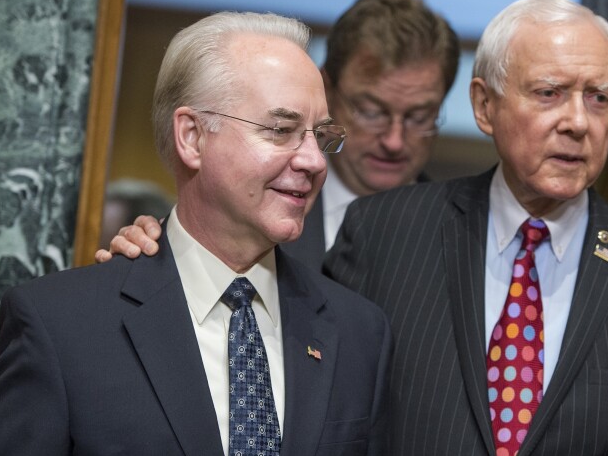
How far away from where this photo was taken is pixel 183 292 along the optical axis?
85.1 inches

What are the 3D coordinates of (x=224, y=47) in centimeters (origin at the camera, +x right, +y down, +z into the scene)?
(-15, -34, 217)

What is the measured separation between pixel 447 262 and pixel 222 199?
0.68 metres

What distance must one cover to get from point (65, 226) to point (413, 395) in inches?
41.1

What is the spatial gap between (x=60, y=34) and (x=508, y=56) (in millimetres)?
1147

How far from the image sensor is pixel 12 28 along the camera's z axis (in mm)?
2986

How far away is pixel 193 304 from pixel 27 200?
98 cm

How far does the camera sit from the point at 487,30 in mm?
2698

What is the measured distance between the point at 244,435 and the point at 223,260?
0.34m

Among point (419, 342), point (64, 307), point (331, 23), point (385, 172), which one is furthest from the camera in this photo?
point (331, 23)

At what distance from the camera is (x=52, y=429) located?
1.95 metres

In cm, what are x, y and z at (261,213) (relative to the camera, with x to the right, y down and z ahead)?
(-8, -3, 212)

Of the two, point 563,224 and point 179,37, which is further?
point 563,224

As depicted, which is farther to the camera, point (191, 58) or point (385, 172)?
point (385, 172)

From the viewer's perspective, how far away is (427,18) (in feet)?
11.1

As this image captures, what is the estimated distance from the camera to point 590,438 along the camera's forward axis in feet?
7.94

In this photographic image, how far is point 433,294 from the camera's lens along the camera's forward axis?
2.60 metres

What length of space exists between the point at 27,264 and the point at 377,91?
1.07 metres

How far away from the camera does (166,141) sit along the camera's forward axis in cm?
226

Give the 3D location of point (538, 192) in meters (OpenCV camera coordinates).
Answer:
(0.52, -0.08, 2.54)

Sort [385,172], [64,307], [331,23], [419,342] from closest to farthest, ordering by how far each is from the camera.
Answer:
[64,307] < [419,342] < [385,172] < [331,23]

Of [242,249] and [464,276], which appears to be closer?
[242,249]

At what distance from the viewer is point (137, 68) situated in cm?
611
